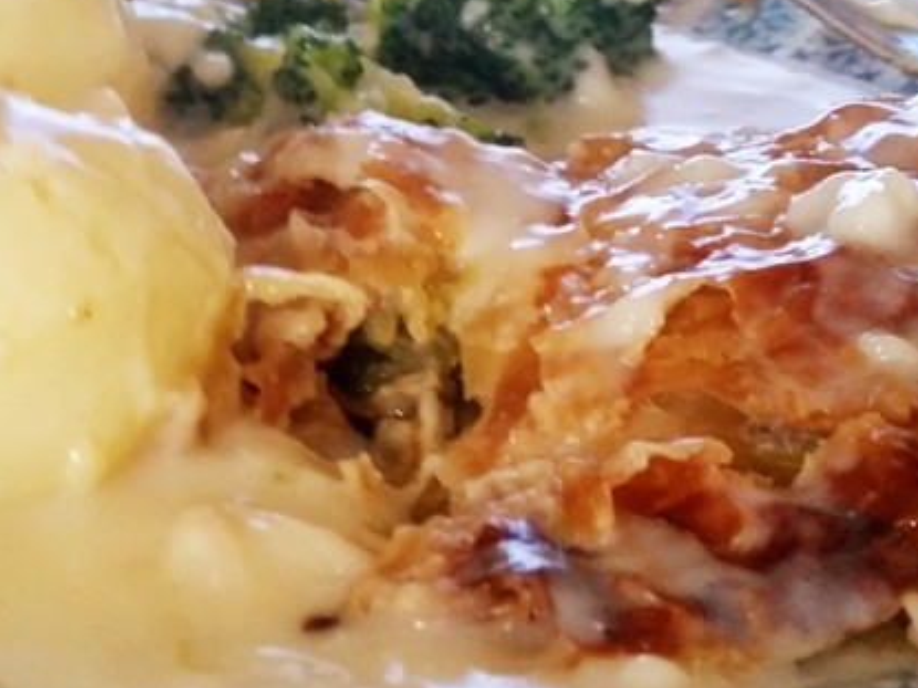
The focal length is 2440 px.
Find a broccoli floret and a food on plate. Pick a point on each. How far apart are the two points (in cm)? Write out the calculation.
Broccoli floret: pixel (509, 12), depth ≈ 37.2 cm
Food on plate: pixel (806, 374), depth ≈ 25.4 cm
Gap in the image plane ≈ 6.7 cm
Depth gap = 37.2 − 25.4 = 11.8 cm
Total distance = √(gap in the image plane² + depth gap²) = √(6.7² + 11.8²) = 13.6 cm
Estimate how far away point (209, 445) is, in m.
0.26
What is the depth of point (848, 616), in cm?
23.7
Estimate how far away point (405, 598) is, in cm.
24.0
